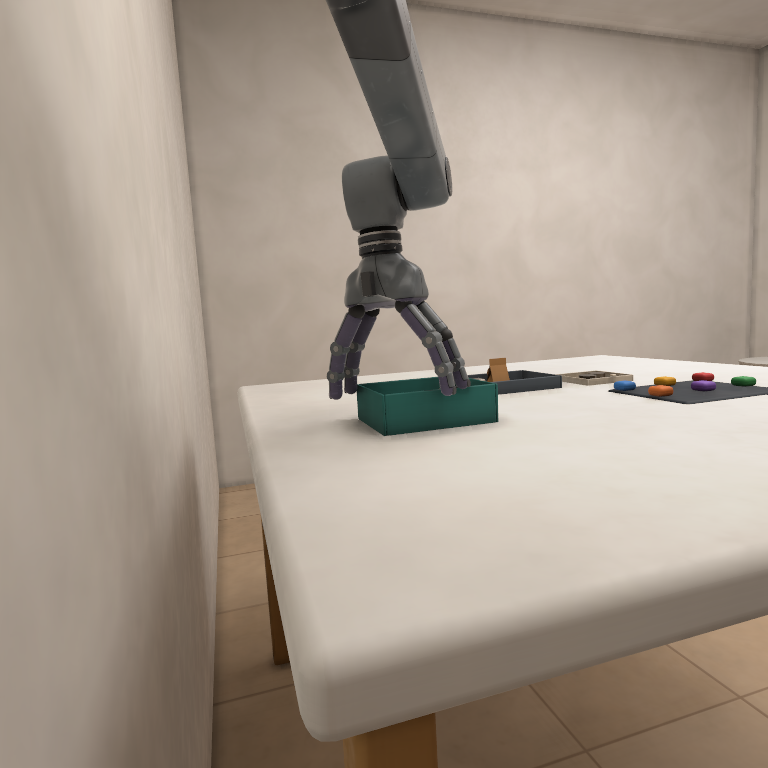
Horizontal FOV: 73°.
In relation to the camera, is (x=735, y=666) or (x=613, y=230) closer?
(x=735, y=666)

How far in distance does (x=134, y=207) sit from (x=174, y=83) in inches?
71.39

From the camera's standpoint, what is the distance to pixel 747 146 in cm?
381.0

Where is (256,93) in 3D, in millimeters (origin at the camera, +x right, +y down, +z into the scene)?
(-688, -1567, 2783)

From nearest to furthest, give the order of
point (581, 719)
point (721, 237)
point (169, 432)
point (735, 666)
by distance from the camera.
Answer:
point (169, 432) < point (581, 719) < point (735, 666) < point (721, 237)

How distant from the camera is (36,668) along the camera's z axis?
0.262 meters

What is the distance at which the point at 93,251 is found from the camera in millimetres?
466

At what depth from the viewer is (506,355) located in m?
3.397

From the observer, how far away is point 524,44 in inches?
126.35

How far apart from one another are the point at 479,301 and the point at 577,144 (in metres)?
1.242

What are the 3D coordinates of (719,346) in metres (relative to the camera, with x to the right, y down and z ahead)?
(2.555, -0.286, 3.929)

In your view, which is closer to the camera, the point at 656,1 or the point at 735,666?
the point at 735,666

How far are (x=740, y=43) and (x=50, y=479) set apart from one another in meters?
4.971

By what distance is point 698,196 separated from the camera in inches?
146.65

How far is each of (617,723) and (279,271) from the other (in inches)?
98.85

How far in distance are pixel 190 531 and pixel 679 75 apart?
426.0 centimetres

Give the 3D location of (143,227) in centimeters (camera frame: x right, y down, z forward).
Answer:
(-37.7, -24.5, 80.8)

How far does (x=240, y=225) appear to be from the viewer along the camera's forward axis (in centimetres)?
282.8

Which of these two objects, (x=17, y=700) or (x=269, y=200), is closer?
(x=17, y=700)

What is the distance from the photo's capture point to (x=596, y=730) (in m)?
1.111

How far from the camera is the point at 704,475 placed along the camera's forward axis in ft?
1.499

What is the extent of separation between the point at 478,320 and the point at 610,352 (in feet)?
3.478

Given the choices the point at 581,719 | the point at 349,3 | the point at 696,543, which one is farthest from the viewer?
the point at 581,719
